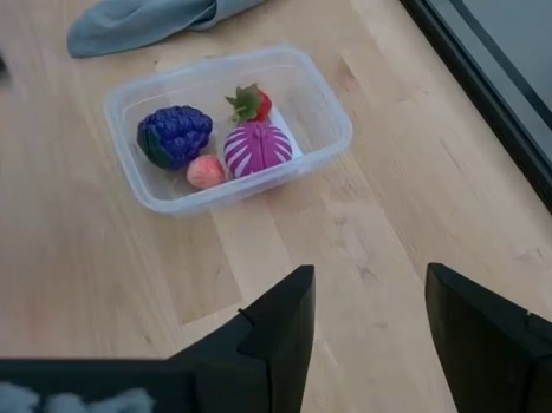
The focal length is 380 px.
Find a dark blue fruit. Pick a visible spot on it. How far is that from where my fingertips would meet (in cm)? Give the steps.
Where the fingertips would meet: pixel (369, 280), depth ~ 10.9 cm
Dark blue fruit: pixel (174, 132), depth ~ 29.5 cm
Forward = object depth - fingertip depth = 29.5 - 10.9 = 18.6 cm
Right of the fingertips ~ -13.3 cm
Down from the fingertips ~ -8.2 cm
Total distance = sqrt(forward**2 + right**2 + down**2) = sqrt(18.6**2 + (-13.3)**2 + (-8.2)**2) = 24.3 cm
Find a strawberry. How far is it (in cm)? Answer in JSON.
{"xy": [251, 104], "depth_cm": 33.6}
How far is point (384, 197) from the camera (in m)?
0.351
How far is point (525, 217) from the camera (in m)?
0.366
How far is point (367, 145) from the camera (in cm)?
37.3
